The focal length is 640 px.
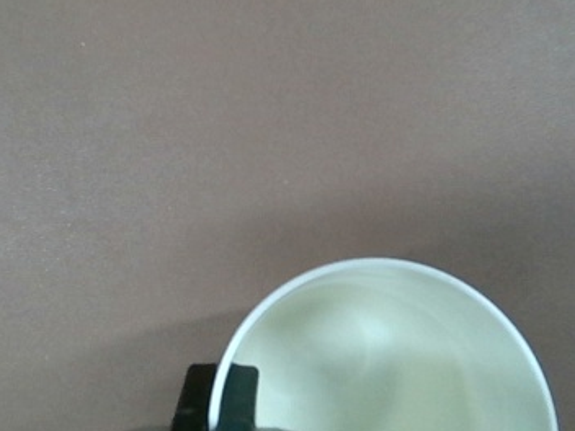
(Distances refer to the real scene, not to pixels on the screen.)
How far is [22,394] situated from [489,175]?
18.7 cm

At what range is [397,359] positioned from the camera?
208 millimetres

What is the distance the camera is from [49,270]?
8.89 inches

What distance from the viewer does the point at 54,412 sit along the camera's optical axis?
22.6cm

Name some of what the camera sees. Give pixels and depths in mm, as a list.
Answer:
- cup [412,402]: 203 mm

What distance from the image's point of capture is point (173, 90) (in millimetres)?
229

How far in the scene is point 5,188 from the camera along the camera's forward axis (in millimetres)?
225

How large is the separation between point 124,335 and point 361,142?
111 mm

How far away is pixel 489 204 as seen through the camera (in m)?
0.236

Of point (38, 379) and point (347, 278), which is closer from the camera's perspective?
point (347, 278)

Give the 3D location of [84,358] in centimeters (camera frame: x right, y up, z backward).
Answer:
(-7.3, -5.1, -22.6)

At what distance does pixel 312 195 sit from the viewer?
0.232 m

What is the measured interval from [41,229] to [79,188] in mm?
20

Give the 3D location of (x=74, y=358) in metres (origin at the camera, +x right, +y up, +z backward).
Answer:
(-0.077, -0.051, -0.226)

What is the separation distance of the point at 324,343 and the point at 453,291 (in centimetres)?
6.3

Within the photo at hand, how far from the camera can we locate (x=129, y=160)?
228 mm

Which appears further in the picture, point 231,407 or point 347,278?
point 347,278

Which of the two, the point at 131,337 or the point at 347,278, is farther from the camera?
the point at 131,337
